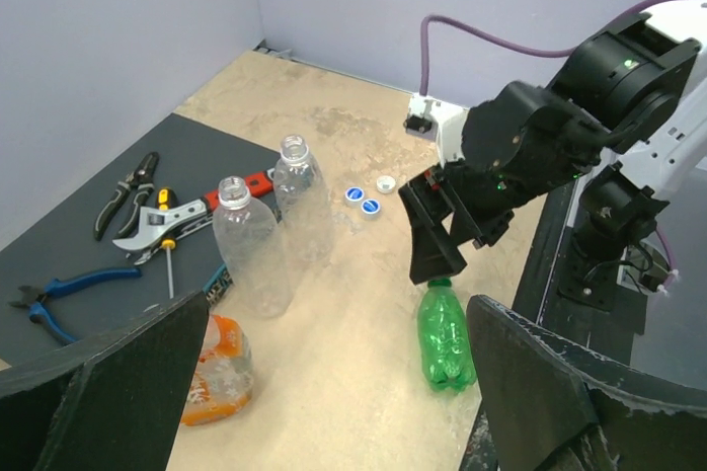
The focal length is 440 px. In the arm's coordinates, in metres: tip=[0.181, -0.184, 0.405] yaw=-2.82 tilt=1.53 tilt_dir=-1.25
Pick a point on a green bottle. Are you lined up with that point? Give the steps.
Green bottle: at (442, 326)
Where the gripper would land if lowered straight down: below the picture
Gap right in the picture ~ 0.101 m
Gap up in the picture ~ 0.166 m
Picture right, in the arm's axes = (cos(yaw), sin(yaw)) = (cos(-2.82), sin(-2.82)) = (-0.949, -0.316)
Picture up, in the arm's axes = (-sin(yaw), cos(yaw)) = (0.316, -0.949)
Move = gap right * picture right + gap up * picture up = 0.101 * (-0.949, -0.316) + 0.166 * (0.316, -0.949) = (-0.043, -0.189) m
Target = tip + move = (0.181, -0.184) + (-0.043, -0.189) = (0.138, -0.373) m
Length of the move = sqrt((-0.043)**2 + (-0.189)**2) = 0.194 m
Lined up (within 0.02 m)? 0.194 >= 0.02, so no
